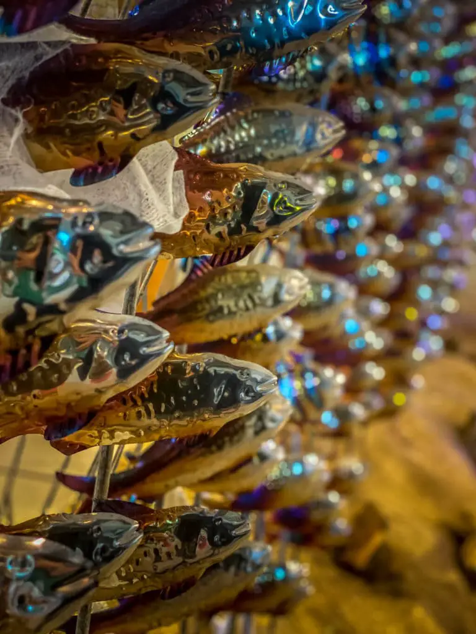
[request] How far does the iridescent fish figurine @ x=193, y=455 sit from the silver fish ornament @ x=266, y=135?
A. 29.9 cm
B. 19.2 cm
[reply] B
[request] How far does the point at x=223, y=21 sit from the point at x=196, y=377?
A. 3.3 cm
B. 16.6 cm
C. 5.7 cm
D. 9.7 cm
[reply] B
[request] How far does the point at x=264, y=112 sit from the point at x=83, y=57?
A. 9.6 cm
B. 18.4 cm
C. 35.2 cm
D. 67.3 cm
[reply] B
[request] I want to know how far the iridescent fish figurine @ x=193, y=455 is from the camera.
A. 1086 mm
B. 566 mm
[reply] B
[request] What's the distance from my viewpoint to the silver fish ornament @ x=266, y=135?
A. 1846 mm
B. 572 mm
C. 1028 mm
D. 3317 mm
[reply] B
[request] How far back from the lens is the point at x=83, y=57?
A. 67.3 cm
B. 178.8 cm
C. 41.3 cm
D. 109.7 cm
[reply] C
